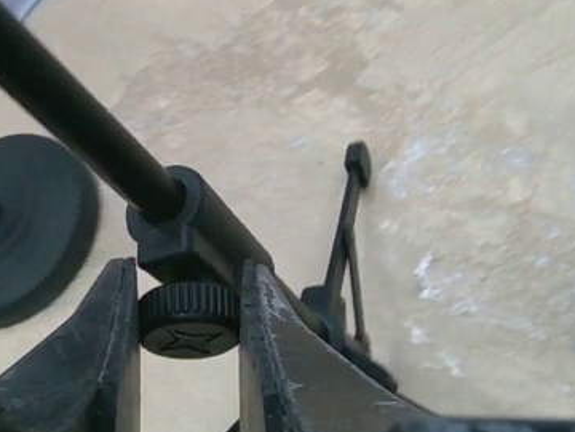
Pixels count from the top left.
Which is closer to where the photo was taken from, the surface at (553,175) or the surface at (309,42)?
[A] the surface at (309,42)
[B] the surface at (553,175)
B
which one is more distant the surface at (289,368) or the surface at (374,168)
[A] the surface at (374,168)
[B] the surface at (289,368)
A
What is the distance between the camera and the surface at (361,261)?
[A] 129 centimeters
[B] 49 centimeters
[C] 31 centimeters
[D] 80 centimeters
C
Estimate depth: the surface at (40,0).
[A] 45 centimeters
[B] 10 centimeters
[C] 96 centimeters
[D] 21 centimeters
A
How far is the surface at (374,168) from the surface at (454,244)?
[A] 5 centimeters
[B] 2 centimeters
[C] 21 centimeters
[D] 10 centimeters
A
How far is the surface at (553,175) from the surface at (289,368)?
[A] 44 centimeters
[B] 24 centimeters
B
